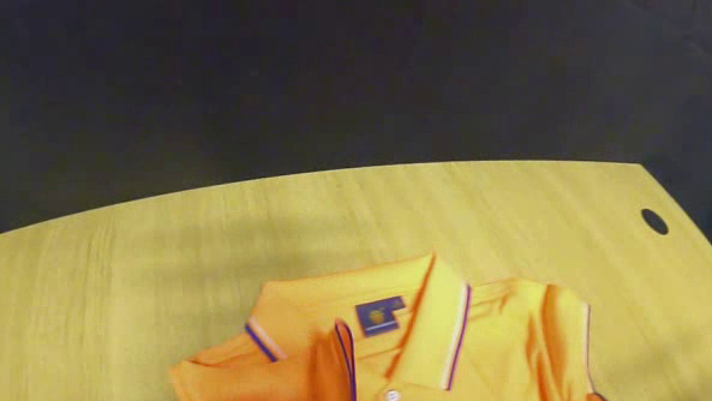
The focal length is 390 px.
Can you tell how far the point at (241,143) is from the camera? 37.3 centimetres.
How far back from the lens is the wooden table seen at (85,327)? 25.5 centimetres.
How much extra distance from the camera does the point at (293,177) have compared with the point at (61,330)? 17.6 centimetres.
depth from camera for the point at (233,45) 28.2 centimetres.
Measure the straight-line distance from the point at (61,330) to the point at (293,177). 29.8 centimetres.
